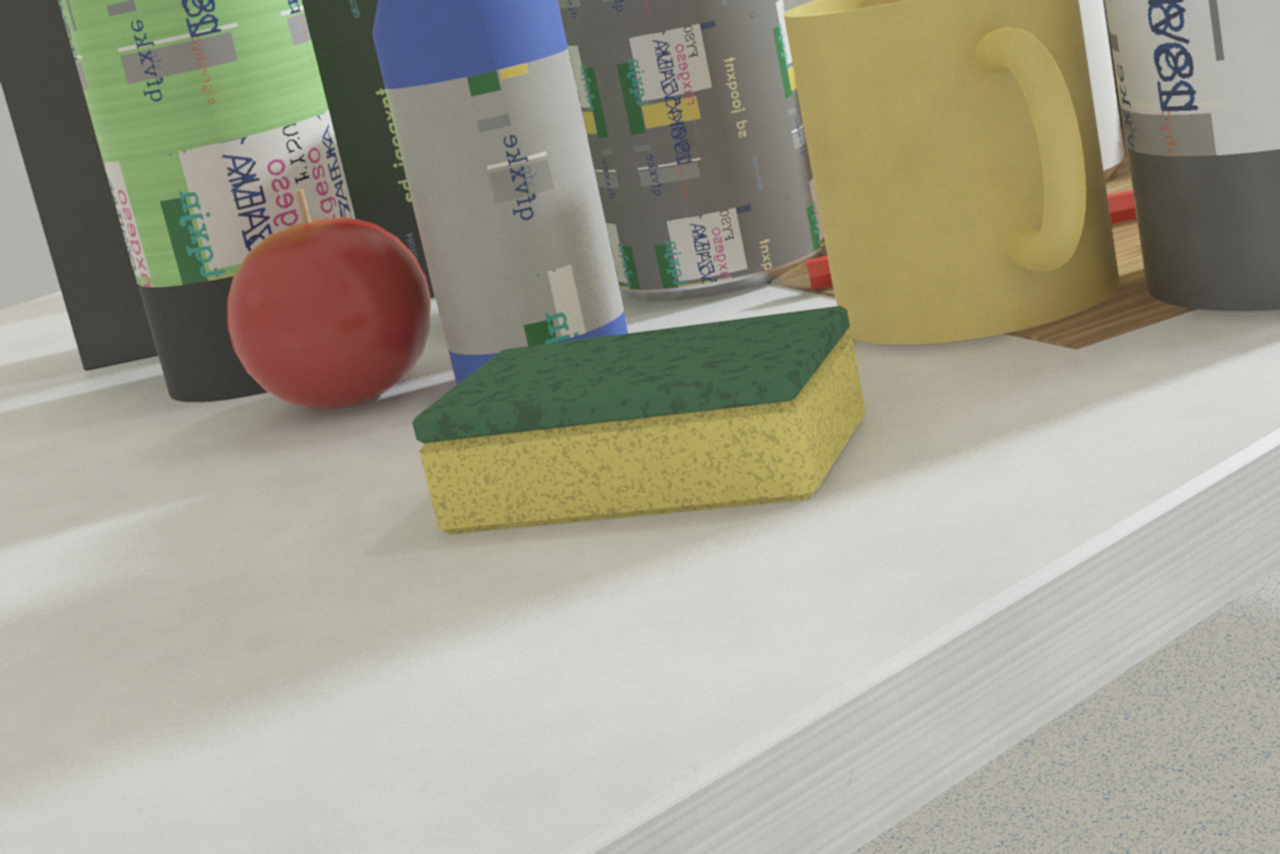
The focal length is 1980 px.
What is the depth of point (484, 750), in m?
0.336
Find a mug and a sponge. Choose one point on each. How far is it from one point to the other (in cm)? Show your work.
Mug: at (954, 164), depth ≈ 51.3 cm
Sponge: at (644, 423), depth ≈ 43.3 cm
Gap across the image ≈ 10.5 cm
Depth gap = 51.3 - 43.3 = 8.0 cm
Total distance = √(gap across the image² + depth gap²) = √(10.5² + 8.0²) = 13.2 cm
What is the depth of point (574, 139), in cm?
56.1
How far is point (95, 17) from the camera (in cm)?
62.3
